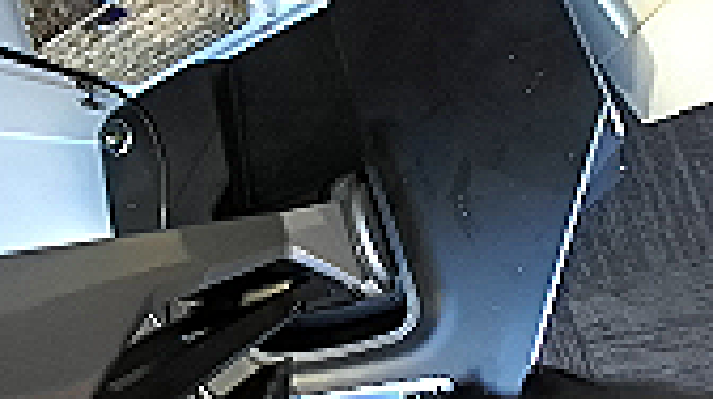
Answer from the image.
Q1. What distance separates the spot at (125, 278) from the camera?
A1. about 141 mm

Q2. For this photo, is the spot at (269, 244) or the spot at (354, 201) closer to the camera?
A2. the spot at (269, 244)

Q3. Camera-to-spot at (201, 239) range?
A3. about 185 mm

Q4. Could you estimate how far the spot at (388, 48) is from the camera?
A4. about 421 mm

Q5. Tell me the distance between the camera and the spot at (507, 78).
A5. about 372 mm

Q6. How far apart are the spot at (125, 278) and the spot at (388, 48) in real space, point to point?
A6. about 371 mm

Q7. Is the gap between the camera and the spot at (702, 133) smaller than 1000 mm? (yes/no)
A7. yes

